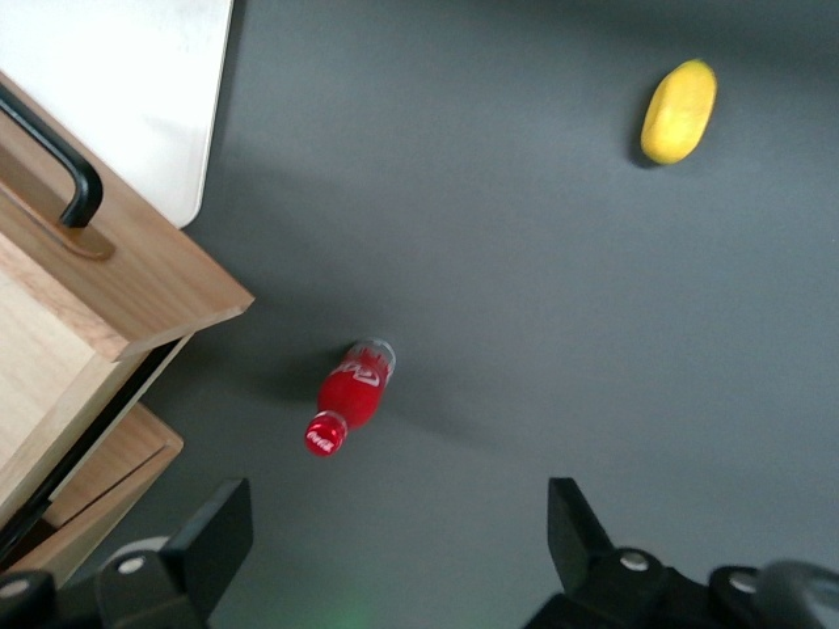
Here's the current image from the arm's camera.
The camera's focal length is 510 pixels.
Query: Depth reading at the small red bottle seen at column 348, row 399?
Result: 16.4 in.
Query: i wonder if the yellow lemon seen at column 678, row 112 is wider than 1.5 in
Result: Yes.
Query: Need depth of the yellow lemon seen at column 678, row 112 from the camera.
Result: 16.9 in.
